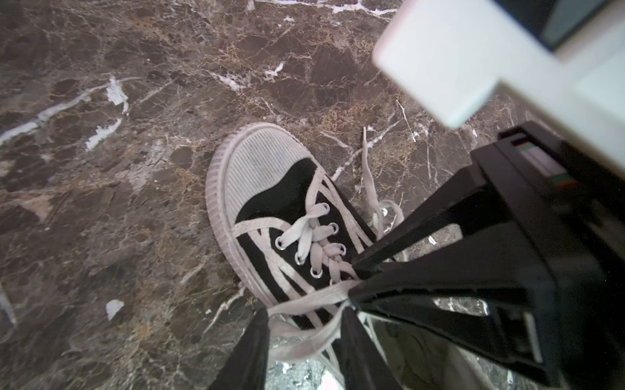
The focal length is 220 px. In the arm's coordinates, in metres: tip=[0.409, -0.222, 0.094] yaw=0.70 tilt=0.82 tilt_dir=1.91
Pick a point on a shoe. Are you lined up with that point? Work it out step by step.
Shoe: at (289, 230)
Spot straight below the gripper: (277, 305)
Error right in the picture ≈ 0.008 m
Error up in the picture ≈ 0.043 m
Picture right, in the arm's axes = (cos(yaw), sin(yaw)) = (cos(0.70), sin(0.70)) = (0.765, 0.644)
Picture up, in the arm's axes = (-sin(yaw), cos(yaw)) = (-0.644, 0.765)
Move = error right · picture right + error up · picture up = 0.008 · (0.765, 0.644) + 0.043 · (-0.644, 0.765) = (-0.022, 0.038) m
Target = tip + move = (0.409, -0.222) + (-0.022, 0.038) = (0.387, -0.184) m
Length of the move = √((-0.022)² + 0.038²) = 0.044 m
Lined up (within 0.02 m)? 0.044 ≥ 0.02, so no
